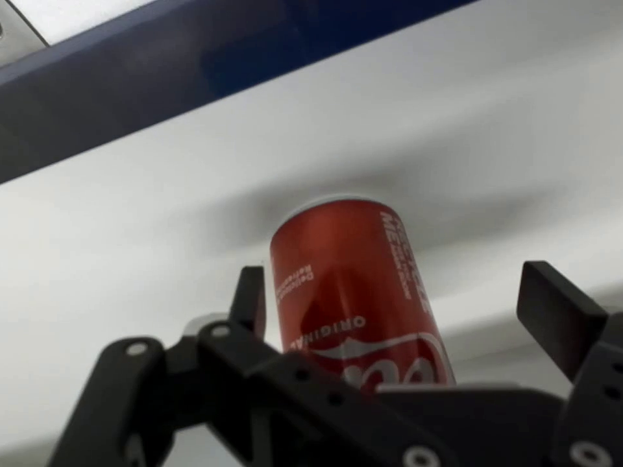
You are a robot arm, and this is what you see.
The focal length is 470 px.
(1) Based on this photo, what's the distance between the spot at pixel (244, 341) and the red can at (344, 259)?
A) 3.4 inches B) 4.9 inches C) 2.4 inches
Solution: C
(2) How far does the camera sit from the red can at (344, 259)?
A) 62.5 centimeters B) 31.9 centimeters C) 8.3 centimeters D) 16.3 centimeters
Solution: D
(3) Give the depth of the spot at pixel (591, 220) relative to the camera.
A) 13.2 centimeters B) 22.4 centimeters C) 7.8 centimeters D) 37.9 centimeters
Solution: B
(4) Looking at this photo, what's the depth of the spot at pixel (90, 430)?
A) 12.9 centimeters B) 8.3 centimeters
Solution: B
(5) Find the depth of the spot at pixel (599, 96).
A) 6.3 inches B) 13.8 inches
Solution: A
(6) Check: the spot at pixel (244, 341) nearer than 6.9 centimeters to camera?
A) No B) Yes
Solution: A
